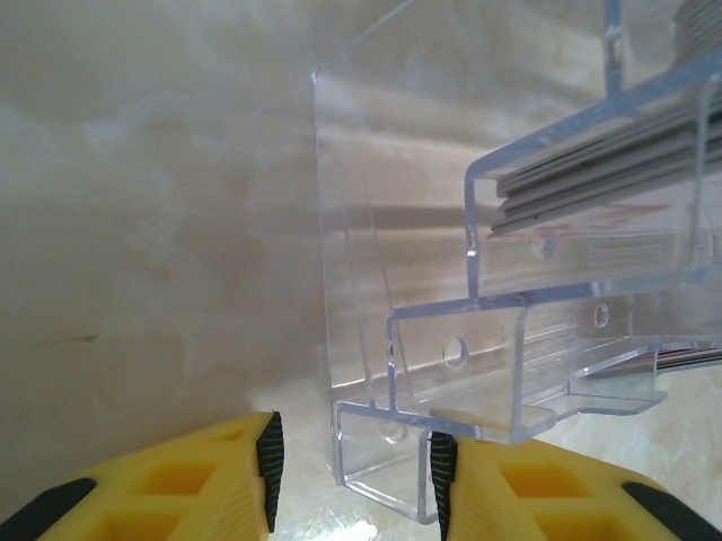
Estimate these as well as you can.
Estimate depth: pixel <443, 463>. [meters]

about 0.082 meters

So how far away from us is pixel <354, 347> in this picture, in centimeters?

about 11.3 centimeters

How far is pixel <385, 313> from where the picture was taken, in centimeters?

about 11.8 centimeters

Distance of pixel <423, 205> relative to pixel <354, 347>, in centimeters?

about 4.4 centimeters

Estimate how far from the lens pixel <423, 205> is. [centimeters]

about 12.5 centimeters

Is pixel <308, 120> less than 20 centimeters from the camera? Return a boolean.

true

